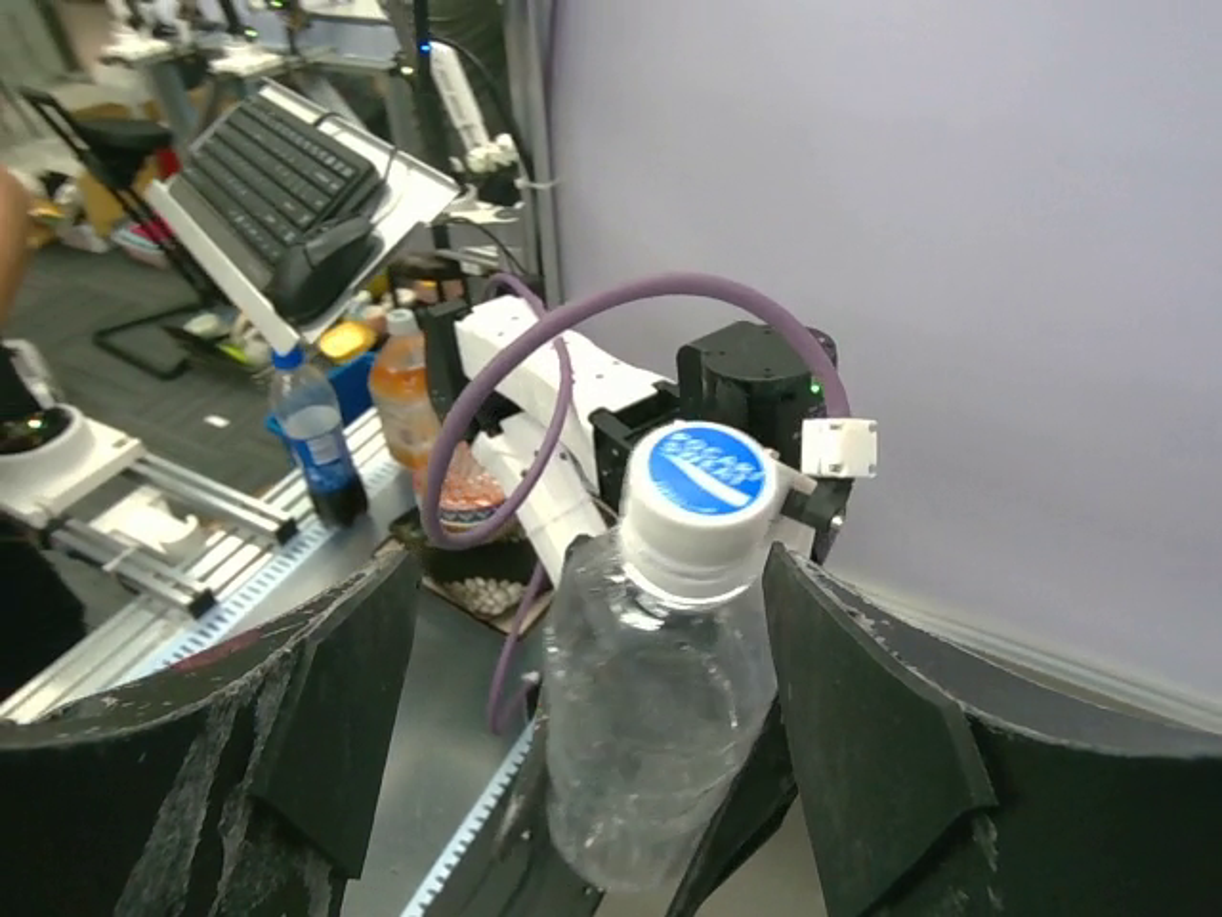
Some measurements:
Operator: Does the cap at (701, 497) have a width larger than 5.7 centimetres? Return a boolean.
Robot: False
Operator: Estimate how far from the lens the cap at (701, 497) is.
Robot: 14.4 centimetres
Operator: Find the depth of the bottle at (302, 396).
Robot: 76.8 centimetres
